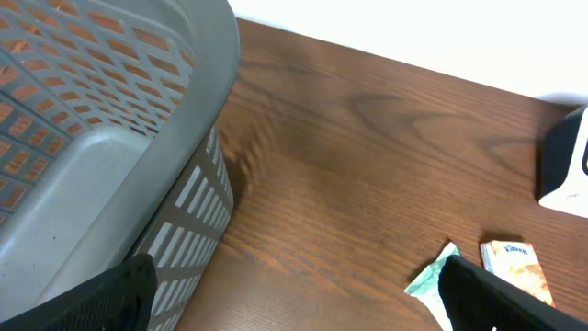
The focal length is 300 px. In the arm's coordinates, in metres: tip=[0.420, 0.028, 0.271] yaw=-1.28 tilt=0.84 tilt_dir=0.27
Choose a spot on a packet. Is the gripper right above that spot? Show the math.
Packet: pixel (424, 288)
Where the gripper would land: (287, 282)
Error right in the picture ≈ 0.162 m
Error up in the picture ≈ -0.005 m
Picture right, in the arm's axes = (cos(yaw), sin(yaw)) = (cos(-1.28), sin(-1.28)) = (0.287, -0.958)
Picture up, in the arm's axes = (-sin(yaw), cos(yaw)) = (0.958, 0.287)
Move = error right * picture right + error up * picture up = 0.162 * (0.287, -0.958) + (-0.005) * (0.958, 0.287) = (0.042, -0.157) m
New position = tip + move = (0.420, 0.028) + (0.042, -0.157) = (0.462, -0.129) m
Length of the move = sqrt(0.042^2 + (-0.157)^2) = 0.163 m
Lined up (within 0.02 m)? 0.163 >= 0.02, so no
